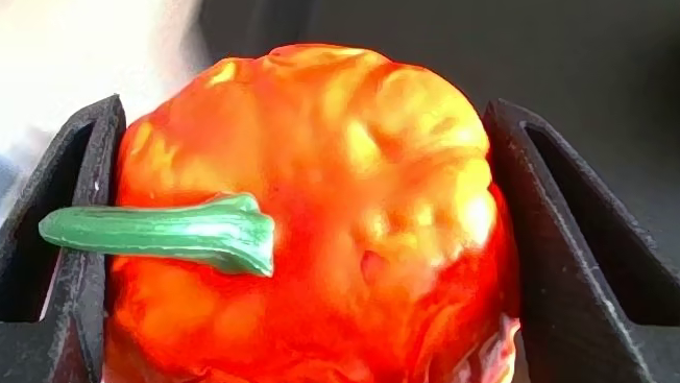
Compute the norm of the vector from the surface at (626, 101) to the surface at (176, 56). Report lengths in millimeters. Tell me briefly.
A string stretched from the surface at (626, 101) to the surface at (176, 56) would measure 179 millimeters.
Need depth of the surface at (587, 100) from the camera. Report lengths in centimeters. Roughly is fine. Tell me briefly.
Measured from the camera, the surface at (587, 100) is 26 centimeters away.
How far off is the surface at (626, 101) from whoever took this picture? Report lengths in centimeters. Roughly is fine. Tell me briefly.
The camera is separated from the surface at (626, 101) by 26 centimeters.
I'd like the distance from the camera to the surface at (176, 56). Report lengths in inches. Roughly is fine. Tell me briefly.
From where the picture was taken, the surface at (176, 56) is about 12 inches away.
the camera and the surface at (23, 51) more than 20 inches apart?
no
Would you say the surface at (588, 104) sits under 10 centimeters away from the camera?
no
